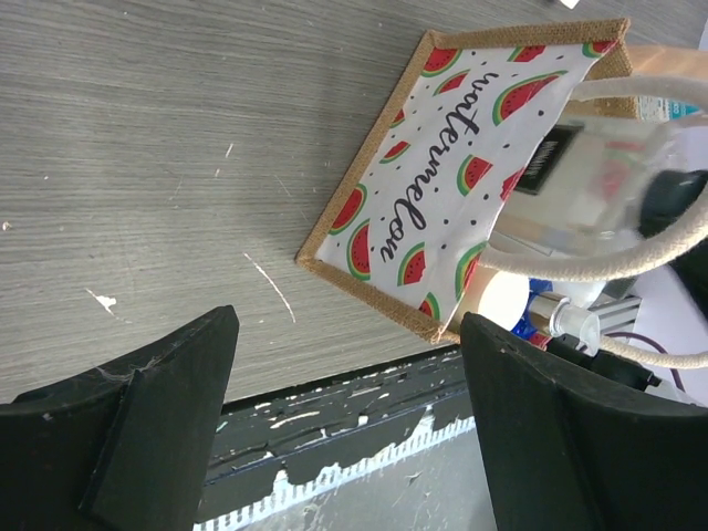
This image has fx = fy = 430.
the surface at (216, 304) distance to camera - 323 mm
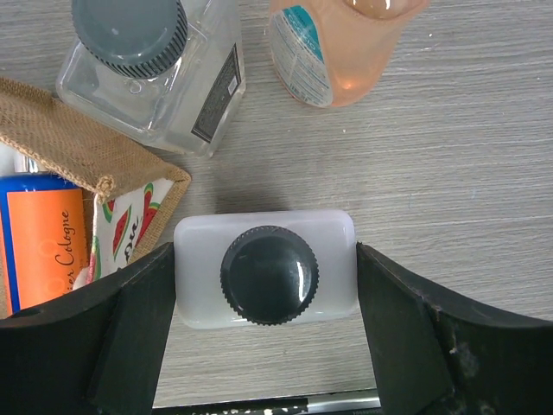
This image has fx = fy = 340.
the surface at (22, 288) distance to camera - 238 mm
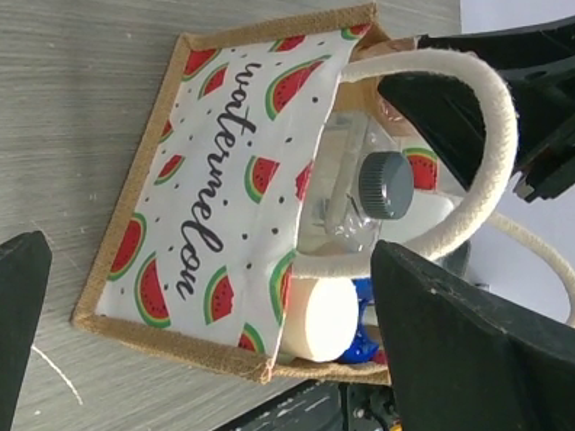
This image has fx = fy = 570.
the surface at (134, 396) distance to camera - 391 mm
